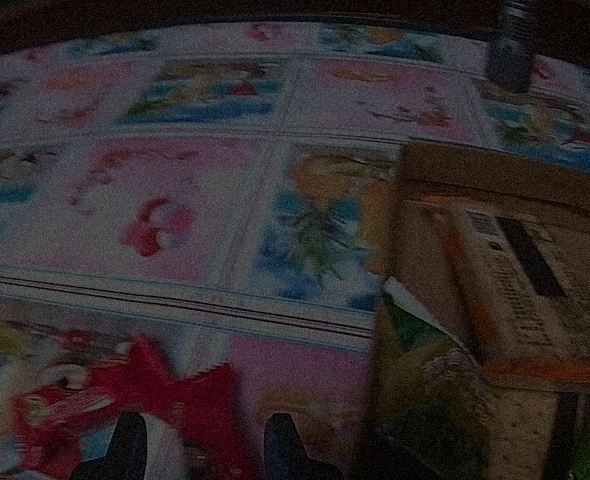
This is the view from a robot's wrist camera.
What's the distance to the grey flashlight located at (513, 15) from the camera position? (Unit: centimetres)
Roughly 32.1 cm.
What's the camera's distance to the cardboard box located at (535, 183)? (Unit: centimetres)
I'd say 21.8 cm.
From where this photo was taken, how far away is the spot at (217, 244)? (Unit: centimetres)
About 22.3 cm from the camera.
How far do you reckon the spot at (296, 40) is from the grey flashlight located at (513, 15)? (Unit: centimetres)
~21.5 cm
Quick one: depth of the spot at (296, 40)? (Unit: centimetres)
It's 42.4 cm away.
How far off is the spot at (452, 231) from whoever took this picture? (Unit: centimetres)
19.6 cm from the camera.
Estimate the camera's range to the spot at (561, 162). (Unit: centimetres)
Somewhere near 28.4 cm.
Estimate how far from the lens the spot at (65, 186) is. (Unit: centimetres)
About 27.0 cm from the camera.
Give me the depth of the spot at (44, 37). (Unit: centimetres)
Around 109.1 cm.
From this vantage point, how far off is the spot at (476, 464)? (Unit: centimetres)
Estimated at 11.4 cm.
